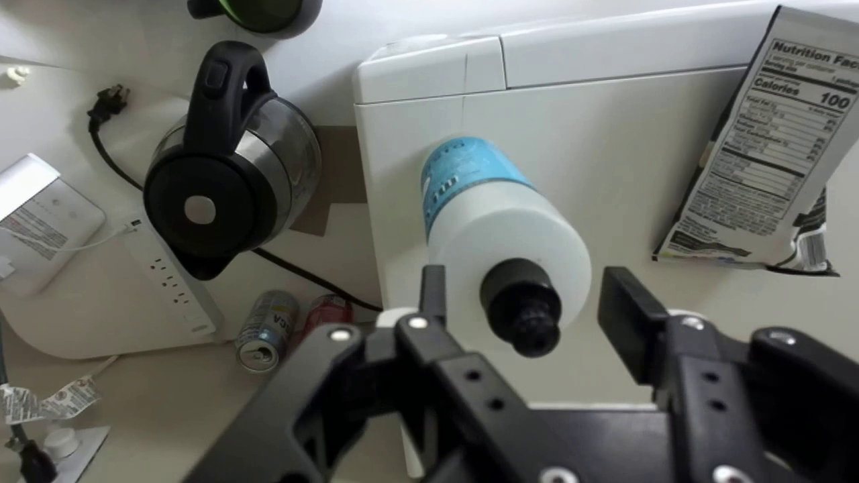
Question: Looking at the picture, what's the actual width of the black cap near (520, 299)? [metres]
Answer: 0.026 m

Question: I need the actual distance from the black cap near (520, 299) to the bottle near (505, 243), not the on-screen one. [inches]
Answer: 1.0 in

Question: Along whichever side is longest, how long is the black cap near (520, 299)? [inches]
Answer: 1.5 in

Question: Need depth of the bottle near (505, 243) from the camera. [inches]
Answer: 7.5 in

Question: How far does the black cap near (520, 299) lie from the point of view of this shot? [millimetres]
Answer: 174 mm

